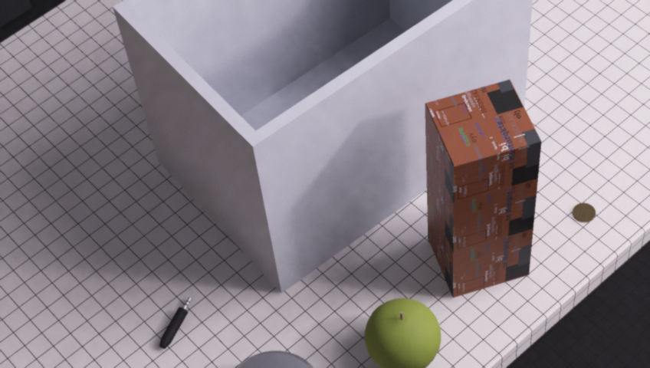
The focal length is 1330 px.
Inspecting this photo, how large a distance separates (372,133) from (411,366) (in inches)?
7.85

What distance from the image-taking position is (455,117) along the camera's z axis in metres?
1.055

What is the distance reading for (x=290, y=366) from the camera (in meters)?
1.122

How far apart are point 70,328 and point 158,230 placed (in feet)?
0.414

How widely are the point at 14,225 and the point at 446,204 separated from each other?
43.6 centimetres

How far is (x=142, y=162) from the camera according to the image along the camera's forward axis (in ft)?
4.283

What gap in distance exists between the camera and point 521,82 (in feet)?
4.095

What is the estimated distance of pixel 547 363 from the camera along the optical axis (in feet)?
6.641

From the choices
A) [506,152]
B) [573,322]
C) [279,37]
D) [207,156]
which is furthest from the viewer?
[573,322]

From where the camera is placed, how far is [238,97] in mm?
1305

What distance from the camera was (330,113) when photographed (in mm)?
1069

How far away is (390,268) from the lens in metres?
1.212

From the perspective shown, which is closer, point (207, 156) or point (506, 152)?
point (506, 152)

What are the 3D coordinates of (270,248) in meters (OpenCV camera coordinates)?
(-0.047, 0.055, 1.149)

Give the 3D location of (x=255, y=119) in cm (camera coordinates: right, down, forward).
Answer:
(-6.9, -6.4, 132.3)

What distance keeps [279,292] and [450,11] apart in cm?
30.2

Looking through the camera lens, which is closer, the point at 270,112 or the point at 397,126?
the point at 397,126
